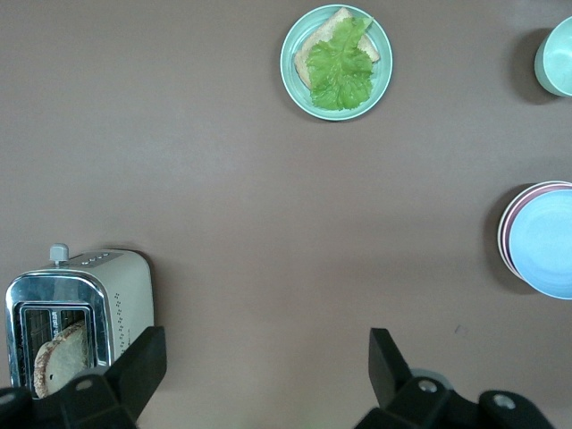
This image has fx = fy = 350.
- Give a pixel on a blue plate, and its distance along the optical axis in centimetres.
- (548, 243), 65.9 cm
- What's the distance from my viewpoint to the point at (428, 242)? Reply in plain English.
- 67.2 cm.
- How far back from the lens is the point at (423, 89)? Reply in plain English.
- Looks like 64.5 cm.
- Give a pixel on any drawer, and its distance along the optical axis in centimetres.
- I don't see any drawer in this image.
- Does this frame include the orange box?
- Nope
